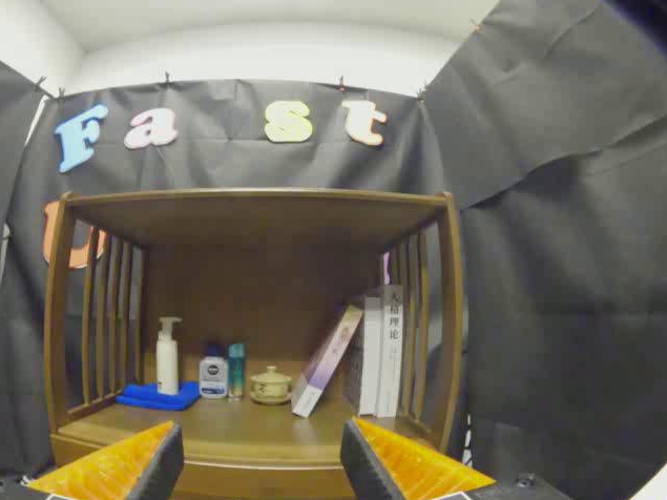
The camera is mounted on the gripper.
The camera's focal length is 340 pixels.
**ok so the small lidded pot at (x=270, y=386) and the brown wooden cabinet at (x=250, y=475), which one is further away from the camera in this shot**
The small lidded pot.

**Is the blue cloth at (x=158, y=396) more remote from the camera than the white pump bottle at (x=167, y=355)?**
Nope.

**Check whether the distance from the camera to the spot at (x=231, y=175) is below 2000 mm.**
Yep.

